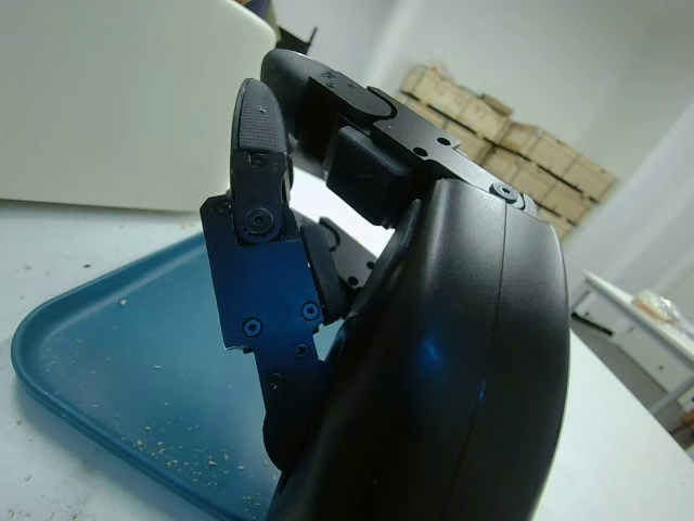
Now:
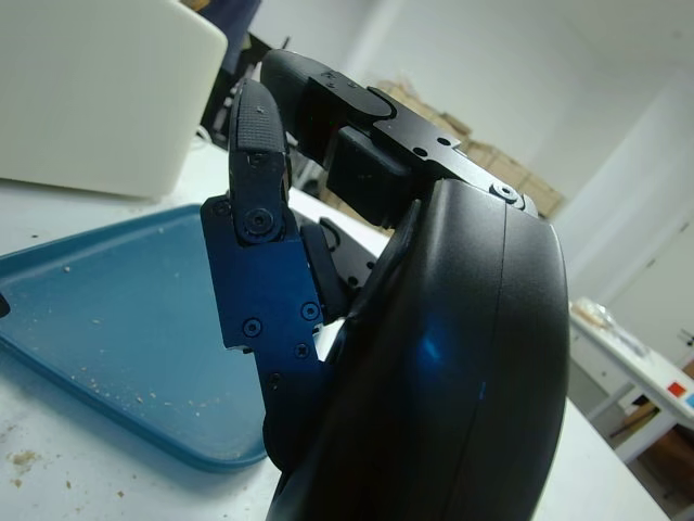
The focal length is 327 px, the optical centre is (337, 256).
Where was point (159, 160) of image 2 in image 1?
[208, 171]
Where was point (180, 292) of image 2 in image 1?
hidden
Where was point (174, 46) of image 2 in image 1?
[221, 46]
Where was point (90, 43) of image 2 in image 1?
[134, 50]
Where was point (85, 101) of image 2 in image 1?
[131, 114]
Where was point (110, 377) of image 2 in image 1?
[177, 436]
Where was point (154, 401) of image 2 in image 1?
[227, 463]
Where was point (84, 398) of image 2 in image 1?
[152, 469]
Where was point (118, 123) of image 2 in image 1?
[166, 135]
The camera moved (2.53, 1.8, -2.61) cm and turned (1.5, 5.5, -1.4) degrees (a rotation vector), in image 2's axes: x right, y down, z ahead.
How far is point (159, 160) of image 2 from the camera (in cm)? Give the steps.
Same point in image 1: (208, 171)
Lens distortion: small
Without the rotation = (208, 171) rotated by (-1.5, -5.5, 1.4) degrees = (173, 173)
Shift in x = 173 - 159 = 14 px
Pixels from centre = 173 - 337 = -164 px
Depth = (focal length · move right - pixels from centre · move ahead) / shift = (327 · 2.53 - (-164) · (-2.61)) / 14 = (827.31 - 428.04) / 14 = 399.27 / 14 = 28.5 cm
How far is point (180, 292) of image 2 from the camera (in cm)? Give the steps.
Same point in image 1: hidden, so can't triangulate
Depth ≈ 21.9 cm
